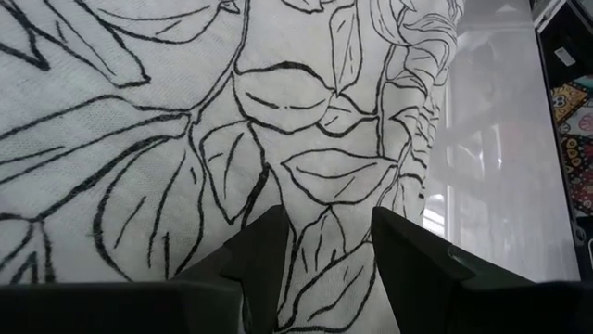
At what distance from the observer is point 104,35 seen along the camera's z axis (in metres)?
0.085

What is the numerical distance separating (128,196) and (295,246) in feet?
0.183

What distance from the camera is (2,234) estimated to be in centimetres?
6.8

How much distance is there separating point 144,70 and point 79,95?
19mm

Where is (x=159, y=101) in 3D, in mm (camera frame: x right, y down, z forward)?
(-42, -21, 90)

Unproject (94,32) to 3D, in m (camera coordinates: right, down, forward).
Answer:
(-0.058, -0.039, 0.084)

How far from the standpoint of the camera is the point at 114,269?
0.078 meters

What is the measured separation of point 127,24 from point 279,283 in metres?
0.091

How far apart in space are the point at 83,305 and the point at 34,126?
62 millimetres

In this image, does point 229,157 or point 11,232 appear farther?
point 229,157

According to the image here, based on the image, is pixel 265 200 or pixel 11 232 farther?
pixel 265 200

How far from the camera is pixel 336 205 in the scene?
0.118m

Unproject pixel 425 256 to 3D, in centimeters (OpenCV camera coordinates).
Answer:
(2.9, 2.0, 6.8)

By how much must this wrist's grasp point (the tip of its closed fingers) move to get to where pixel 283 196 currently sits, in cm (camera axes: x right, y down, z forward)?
(-1.6, -1.0, -0.2)

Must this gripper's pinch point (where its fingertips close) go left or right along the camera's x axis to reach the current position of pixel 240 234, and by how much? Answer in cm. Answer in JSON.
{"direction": "left", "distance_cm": 2.6}

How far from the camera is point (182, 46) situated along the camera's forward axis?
0.318 feet

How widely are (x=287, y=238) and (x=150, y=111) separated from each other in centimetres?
6.0

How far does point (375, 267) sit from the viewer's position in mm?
121

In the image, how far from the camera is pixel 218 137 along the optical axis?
0.324ft

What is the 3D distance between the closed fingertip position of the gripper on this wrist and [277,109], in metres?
0.045

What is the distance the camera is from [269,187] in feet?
0.347

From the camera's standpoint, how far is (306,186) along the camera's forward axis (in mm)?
113

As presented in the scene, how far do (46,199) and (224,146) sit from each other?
0.158 feet
